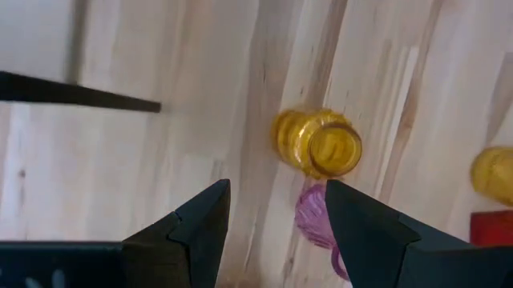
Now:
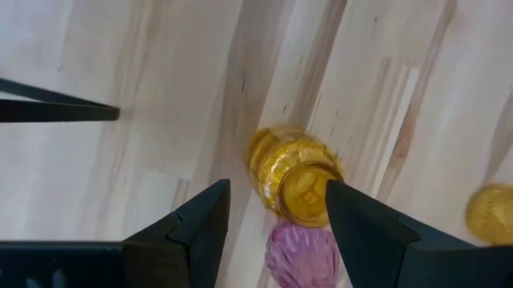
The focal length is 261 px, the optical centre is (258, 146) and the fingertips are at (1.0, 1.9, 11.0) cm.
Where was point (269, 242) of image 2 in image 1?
[297, 208]
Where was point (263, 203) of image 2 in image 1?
[293, 166]
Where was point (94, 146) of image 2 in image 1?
[142, 135]
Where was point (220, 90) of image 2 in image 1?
[244, 81]
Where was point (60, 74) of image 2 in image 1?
[112, 76]
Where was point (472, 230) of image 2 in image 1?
[477, 187]
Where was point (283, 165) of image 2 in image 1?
[309, 130]
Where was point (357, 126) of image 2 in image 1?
[367, 103]
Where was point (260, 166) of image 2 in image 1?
[288, 135]
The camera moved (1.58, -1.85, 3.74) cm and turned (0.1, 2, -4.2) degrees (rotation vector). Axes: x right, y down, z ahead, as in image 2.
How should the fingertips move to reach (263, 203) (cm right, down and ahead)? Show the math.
In image 1: (293, 166)
Lens distortion: small
With the camera's turn undone = (293, 166) rotated by (-0.1, -2, 4.2) degrees = (282, 169)
Disparity in y = 169 - 203 = -34 px
Pixels from centre = 169 - 146 = 23 px
Depth = (focal length * move down - pixels from centre * move ahead) / disparity = (261 * (-1.85) - 23 * 3.74) / (-34) = (-482.85 - 86.02) / (-34) = -568.87 / (-34) = 16.7 cm
Right of the camera = (x - centre x) * depth / focal length = (263 - 258) * 16.7 / 261 = 0.3 cm
Down from the camera = (y - centre y) * depth / focal length = (203 - 146) * 16.7 / 261 = 3.6 cm
Offset = (right, down, depth) - fingertips = (0.3, 3.6, 16.7) - (1.0, 1.9, 11.0) = (-0.7, 1.7, 5.7) cm
Between the fingers? no
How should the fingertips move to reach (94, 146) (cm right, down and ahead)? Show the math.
In image 1: (142, 135)
Lens distortion: small
With the camera's turn undone = (142, 135) rotated by (-0.1, -2, 4.2) degrees = (132, 126)
Disparity in x = 132 - 94 = 38 px
Pixels from centre = 132 - 258 = -126 px
Depth = (focal length * move right - pixels from centre * move ahead) / disparity = (261 * 1.58 - (-126) * 3.74) / 38 = (412.38 - (-471.24)) / 38 = 883.62 / 38 = 23.3 cm
Right of the camera = (x - centre x) * depth / focal length = (94 - 258) * 23.3 / 261 = -14.6 cm
Down from the camera = (y - centre y) * depth / focal length = (146 - 146) * 23.3 / 261 = 0.0 cm
Offset = (right, down, depth) - fingertips = (-14.6, 0.0, 23.3) - (1.0, 1.9, 11.0) = (-15.6, -1.9, 12.3) cm
Between the fingers? no
